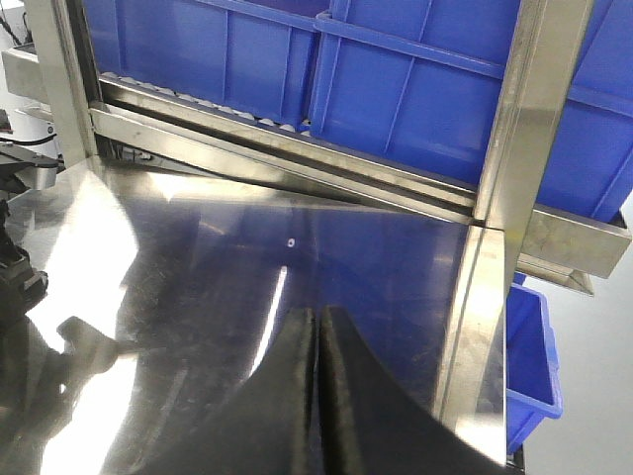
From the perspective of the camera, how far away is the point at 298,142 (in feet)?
2.291

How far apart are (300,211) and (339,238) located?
0.078 m

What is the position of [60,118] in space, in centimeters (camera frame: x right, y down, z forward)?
(-38.4, -15.5, 74.2)

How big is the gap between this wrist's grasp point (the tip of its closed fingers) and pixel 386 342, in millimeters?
336

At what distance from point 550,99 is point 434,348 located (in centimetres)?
29.4

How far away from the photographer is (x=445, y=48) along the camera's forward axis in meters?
0.620

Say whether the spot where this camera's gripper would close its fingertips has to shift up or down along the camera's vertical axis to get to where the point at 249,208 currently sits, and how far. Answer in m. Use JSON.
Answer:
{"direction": "up", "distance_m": 0.047}

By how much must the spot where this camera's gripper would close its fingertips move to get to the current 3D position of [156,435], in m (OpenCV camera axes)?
(-0.115, 0.124, 0.234)

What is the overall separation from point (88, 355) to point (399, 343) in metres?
0.266

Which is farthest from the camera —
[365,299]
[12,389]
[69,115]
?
[69,115]

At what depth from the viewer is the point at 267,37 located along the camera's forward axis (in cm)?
72.0

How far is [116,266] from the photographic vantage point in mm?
517

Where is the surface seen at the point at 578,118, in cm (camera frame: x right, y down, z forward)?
(32.3, -12.7, 61.0)

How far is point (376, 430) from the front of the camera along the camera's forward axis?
2.67 inches

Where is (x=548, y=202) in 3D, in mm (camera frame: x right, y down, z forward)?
(318, -26, 676)

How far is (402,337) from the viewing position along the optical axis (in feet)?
1.465

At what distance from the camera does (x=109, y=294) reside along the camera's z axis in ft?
1.574

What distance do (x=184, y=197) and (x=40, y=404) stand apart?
331mm

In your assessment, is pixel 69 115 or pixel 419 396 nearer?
pixel 419 396

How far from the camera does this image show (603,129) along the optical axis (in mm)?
610

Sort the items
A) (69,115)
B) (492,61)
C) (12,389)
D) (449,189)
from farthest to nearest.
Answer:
(69,115), (449,189), (492,61), (12,389)

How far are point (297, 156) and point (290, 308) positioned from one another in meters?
0.298

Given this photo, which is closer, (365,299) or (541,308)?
(365,299)

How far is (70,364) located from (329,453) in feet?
1.233

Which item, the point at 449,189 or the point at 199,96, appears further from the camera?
the point at 199,96

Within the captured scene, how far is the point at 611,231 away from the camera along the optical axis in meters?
0.634

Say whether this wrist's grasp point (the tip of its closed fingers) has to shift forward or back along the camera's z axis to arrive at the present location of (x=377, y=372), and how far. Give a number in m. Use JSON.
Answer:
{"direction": "back", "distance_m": 0.034}
